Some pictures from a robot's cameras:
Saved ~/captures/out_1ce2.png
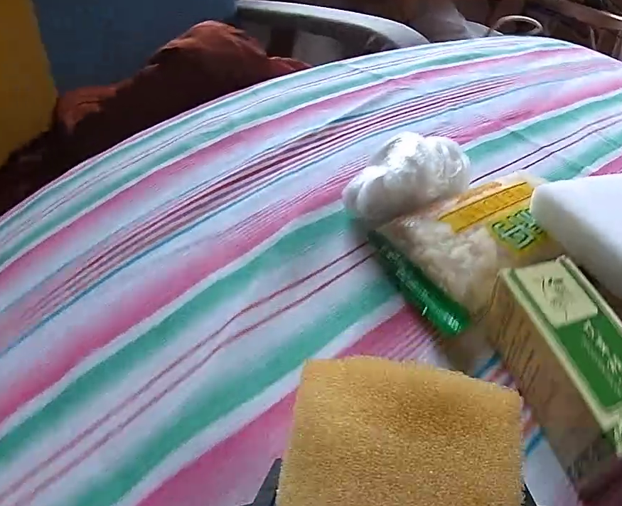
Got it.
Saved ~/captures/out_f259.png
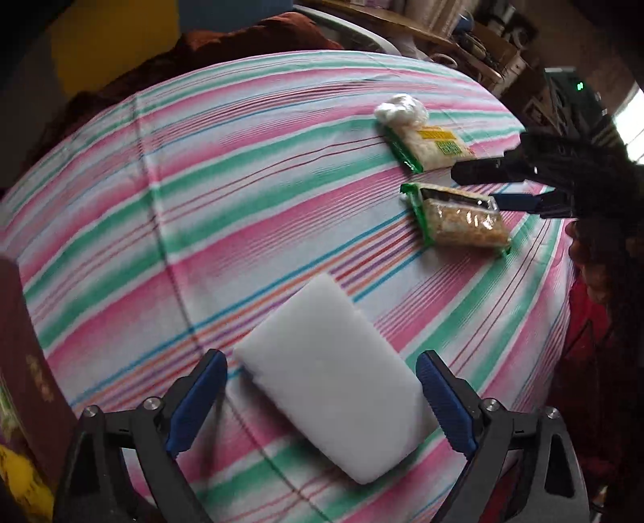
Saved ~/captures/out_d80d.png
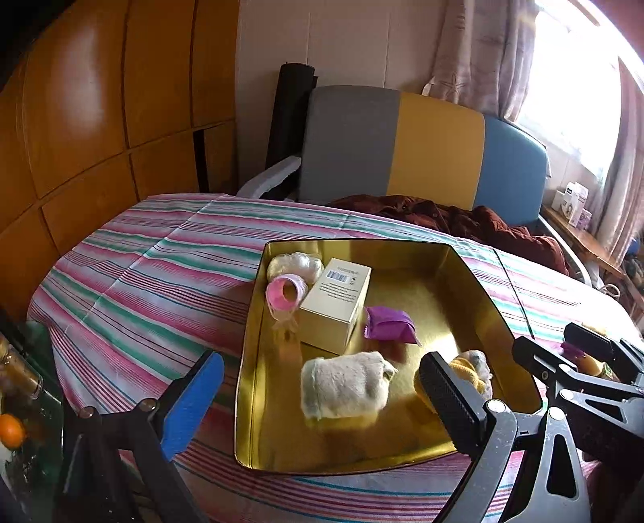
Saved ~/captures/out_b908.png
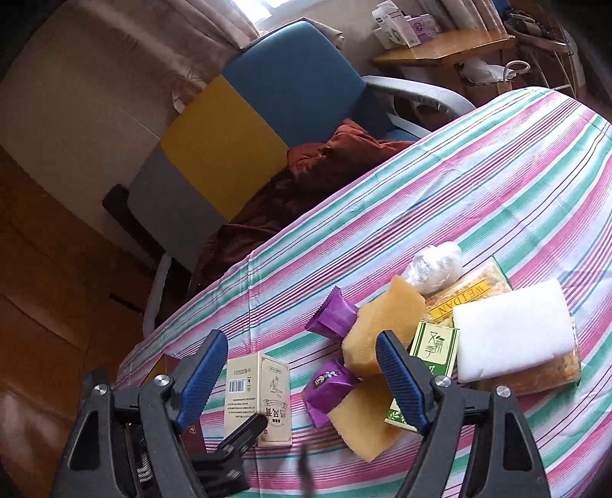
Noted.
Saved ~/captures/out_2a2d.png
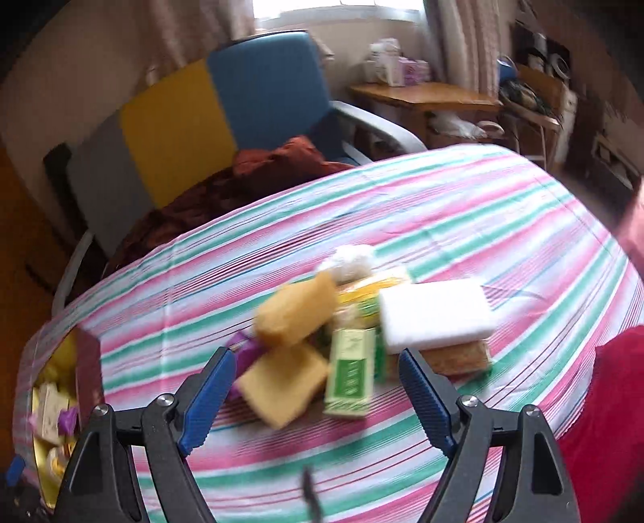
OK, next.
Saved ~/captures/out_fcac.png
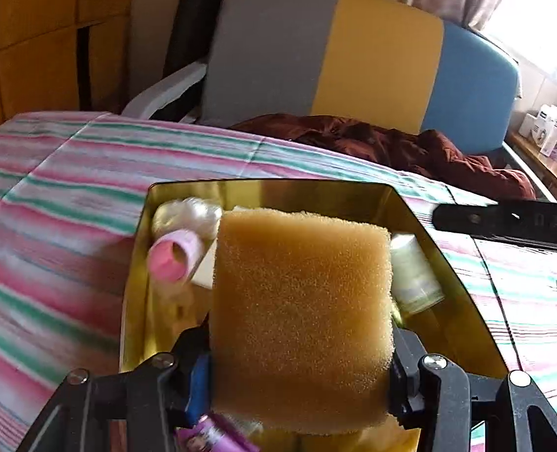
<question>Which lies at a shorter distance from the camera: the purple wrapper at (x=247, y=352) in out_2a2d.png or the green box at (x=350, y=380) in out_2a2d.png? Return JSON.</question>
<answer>{"estimate": "green box"}</answer>
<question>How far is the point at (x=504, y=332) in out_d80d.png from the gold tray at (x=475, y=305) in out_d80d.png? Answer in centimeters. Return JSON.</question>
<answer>{"estimate_cm": 6.4}</answer>
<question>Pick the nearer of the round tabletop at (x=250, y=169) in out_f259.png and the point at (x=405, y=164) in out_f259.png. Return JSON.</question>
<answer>{"estimate": "round tabletop at (x=250, y=169) in out_f259.png"}</answer>
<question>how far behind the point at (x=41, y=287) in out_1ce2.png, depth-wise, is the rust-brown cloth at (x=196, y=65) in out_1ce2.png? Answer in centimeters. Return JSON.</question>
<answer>{"estimate_cm": 16.4}</answer>
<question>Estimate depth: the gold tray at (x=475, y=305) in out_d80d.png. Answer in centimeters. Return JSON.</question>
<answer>{"estimate_cm": 27.9}</answer>
